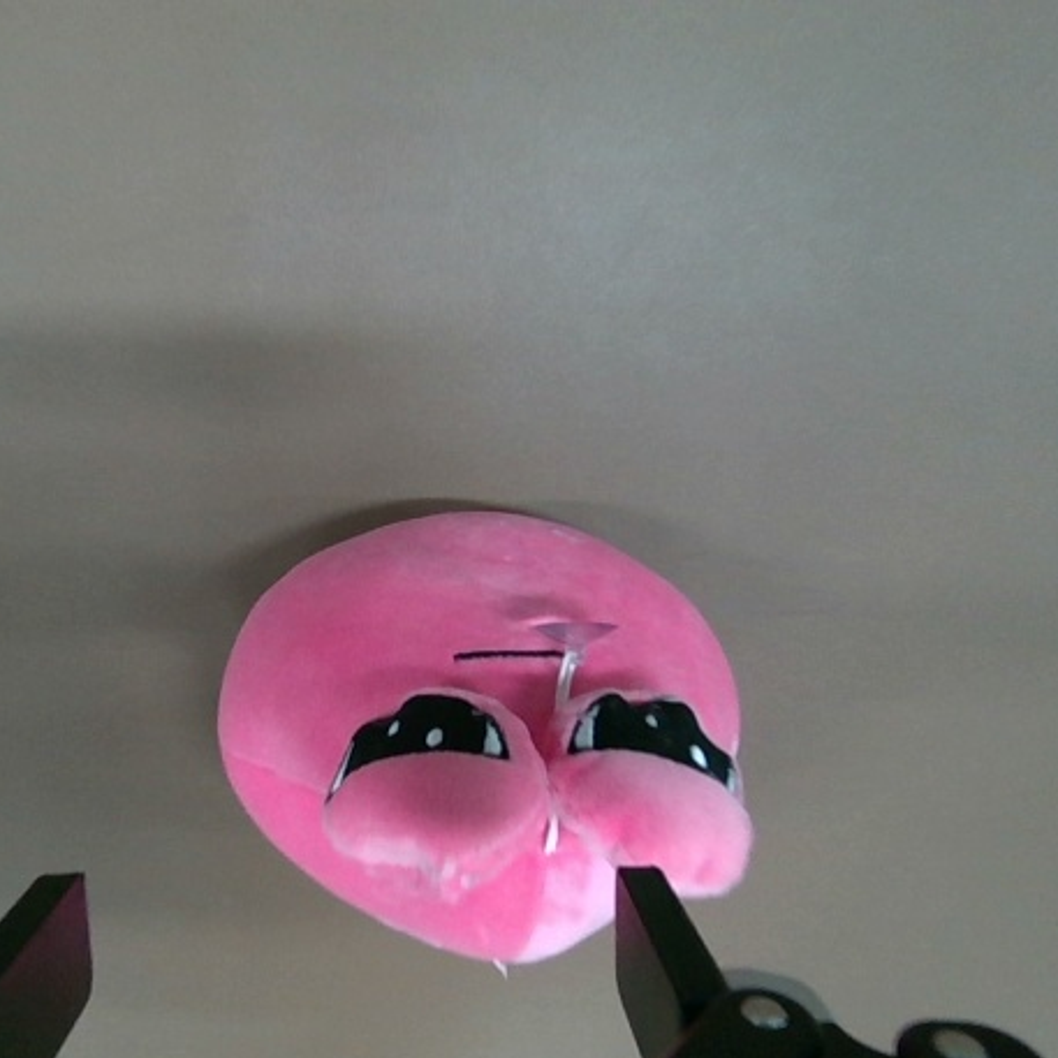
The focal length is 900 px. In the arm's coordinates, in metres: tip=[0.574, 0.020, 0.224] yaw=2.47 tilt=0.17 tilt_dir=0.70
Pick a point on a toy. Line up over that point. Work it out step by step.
Toy: at (478, 716)
Where the gripper would land: (385, 657)
Gap right in the image ≈ 0.026 m
Gap up in the image ≈ -0.001 m
Image right, in the arm's axes = (cos(yaw), sin(yaw)) = (cos(2.47), sin(2.47)) = (-0.783, 0.622)
Image up, in the arm's axes = (-sin(yaw), cos(yaw)) = (-0.622, -0.783)
Move = gap right × image right + gap up × image up = 0.026 × (-0.783, 0.622) + (-0.001) × (-0.622, -0.783) = (-0.020, 0.017) m
Goal = tip + move = (0.574, 0.020) + (-0.020, 0.017) = (0.554, 0.037) m
Length of the move = √((-0.020)² + 0.017²) = 0.026 m
Lined up to begin with (within 0.02 m)? 0.026 ≥ 0.02, so no
